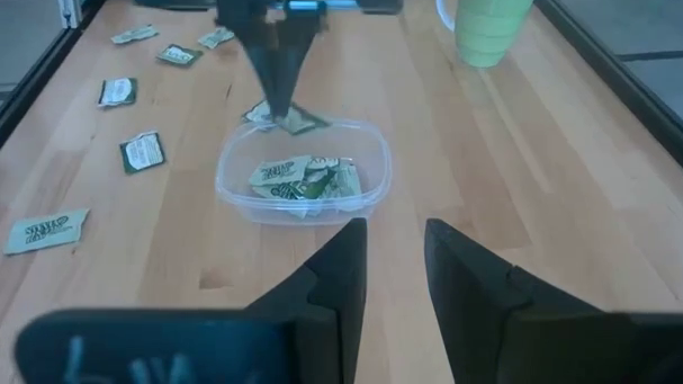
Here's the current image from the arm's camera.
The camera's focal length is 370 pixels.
> Hit the whitish-green packet near (x=56, y=230) from its left side, as seen in the image: would it move toward the picture's middle? Format: JSON
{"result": "yes"}
> If the frame stays fixed, which way must the picture move to put the whitish-green packet near (x=56, y=230) in the centre, left or right? Format: JSON
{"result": "right"}
